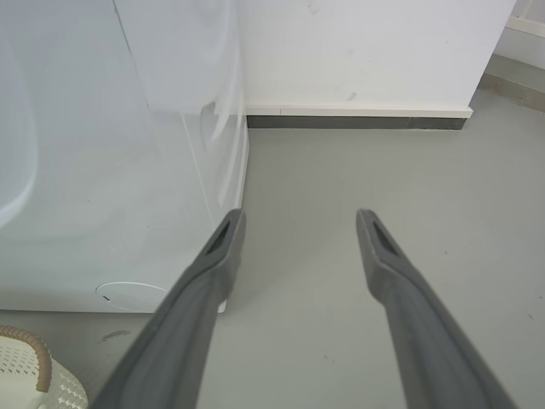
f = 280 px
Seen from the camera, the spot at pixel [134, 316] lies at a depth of 49.2 cm.
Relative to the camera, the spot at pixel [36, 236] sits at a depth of 30.9 cm.
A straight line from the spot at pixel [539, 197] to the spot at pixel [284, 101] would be 72.6 cm long.
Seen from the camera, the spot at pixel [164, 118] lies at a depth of 22.5 cm.
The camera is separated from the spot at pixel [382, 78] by 74.4 cm.
